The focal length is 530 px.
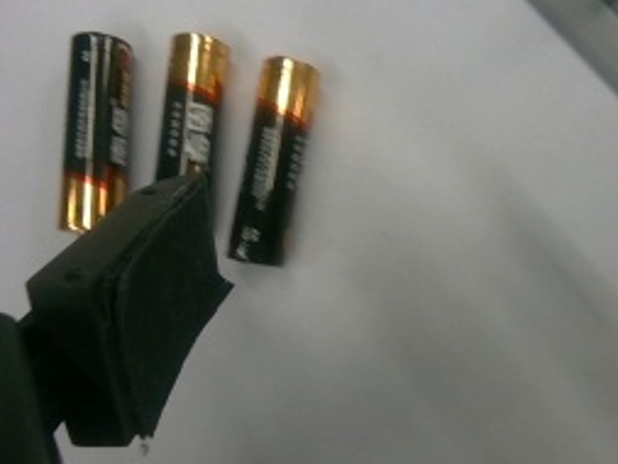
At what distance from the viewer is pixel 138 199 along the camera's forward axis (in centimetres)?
9.0

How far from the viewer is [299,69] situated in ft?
0.418

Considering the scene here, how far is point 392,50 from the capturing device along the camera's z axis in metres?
0.133

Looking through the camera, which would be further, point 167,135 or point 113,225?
point 167,135

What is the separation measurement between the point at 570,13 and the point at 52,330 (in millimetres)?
130

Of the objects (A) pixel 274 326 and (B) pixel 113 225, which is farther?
(A) pixel 274 326

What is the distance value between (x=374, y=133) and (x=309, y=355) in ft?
0.189

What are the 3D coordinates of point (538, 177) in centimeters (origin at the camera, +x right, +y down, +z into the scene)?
(5.7, -1.3, 12.4)

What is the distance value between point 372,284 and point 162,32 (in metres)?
0.087

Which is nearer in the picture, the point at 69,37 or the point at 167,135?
the point at 167,135

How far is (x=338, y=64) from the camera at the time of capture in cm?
13.6

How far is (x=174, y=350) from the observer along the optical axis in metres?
0.087

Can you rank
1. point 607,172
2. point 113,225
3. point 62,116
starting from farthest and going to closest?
point 62,116 > point 607,172 > point 113,225

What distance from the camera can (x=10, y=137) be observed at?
0.153 meters

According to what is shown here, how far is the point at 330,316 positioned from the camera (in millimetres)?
132

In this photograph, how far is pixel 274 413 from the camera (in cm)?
13.4

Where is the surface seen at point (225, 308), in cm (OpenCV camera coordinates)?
(-2.0, 1.9, 13.8)

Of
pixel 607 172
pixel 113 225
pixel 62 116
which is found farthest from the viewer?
pixel 62 116

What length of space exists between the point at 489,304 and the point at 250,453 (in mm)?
69

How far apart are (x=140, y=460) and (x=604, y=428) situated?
112 millimetres

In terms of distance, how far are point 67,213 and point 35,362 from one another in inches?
2.90

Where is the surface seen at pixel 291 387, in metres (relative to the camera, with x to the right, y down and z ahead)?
(-0.004, 0.038, 0.133)

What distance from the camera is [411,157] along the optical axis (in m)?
0.131
